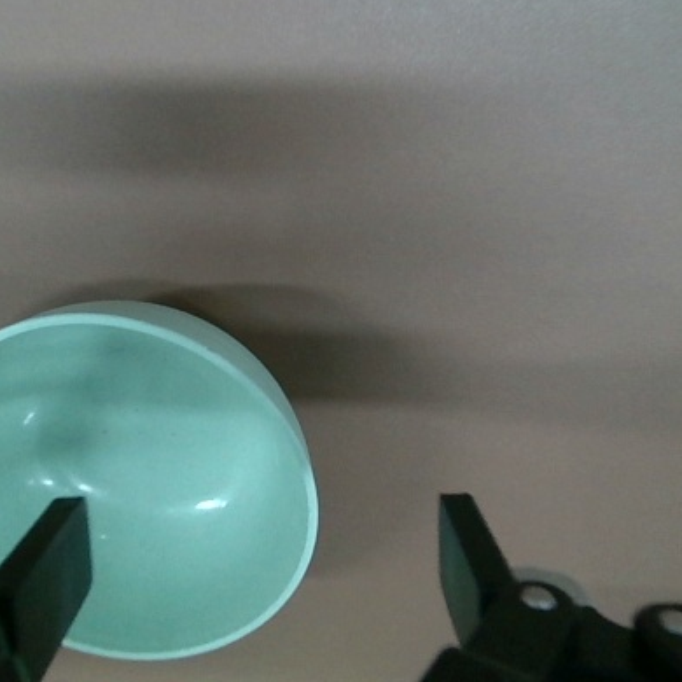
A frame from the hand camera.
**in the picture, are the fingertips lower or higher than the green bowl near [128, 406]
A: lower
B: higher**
A: lower

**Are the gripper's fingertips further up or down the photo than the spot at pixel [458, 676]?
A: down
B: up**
B: up

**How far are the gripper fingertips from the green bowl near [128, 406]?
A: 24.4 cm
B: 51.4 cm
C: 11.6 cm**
C: 11.6 cm

